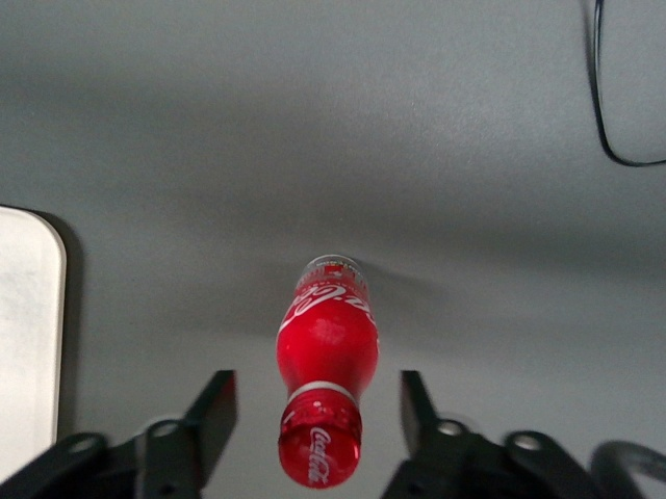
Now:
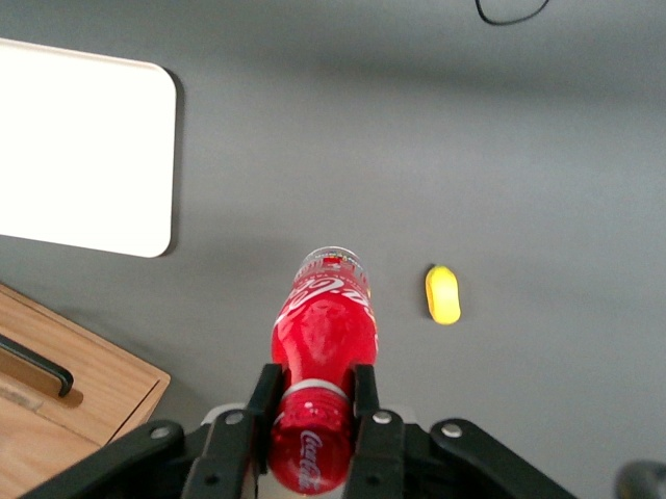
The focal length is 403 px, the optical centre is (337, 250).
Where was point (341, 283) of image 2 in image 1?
moved
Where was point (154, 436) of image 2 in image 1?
on the gripper
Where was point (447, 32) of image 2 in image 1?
[547, 176]
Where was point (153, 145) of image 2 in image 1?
[28, 338]
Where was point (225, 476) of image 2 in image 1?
on the gripper
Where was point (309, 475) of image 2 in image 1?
moved
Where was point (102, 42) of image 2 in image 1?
out of view
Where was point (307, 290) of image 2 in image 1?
moved
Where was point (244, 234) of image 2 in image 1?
hidden
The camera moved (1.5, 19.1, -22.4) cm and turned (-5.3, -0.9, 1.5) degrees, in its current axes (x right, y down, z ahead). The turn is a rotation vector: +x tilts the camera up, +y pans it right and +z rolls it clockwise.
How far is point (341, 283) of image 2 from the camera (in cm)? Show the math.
In image 1: it moved, so can't triangulate
Estimated depth ≈ 20.5 cm
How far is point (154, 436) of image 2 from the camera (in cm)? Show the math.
In image 1: it moves with the camera, so can't triangulate
Estimated depth ≈ 10.1 cm
